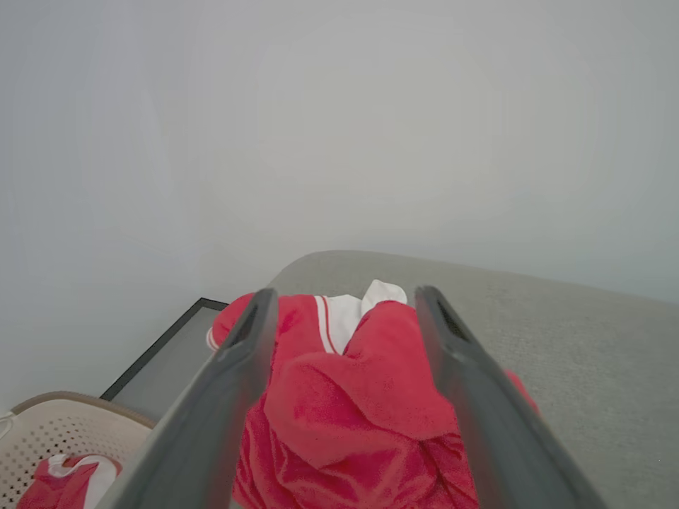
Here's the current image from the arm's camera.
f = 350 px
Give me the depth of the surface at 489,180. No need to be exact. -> 52 cm
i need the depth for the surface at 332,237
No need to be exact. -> 66 cm
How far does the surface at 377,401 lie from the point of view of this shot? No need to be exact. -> 17 cm
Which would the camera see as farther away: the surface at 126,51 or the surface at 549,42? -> the surface at 126,51
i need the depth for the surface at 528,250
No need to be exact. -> 56 cm
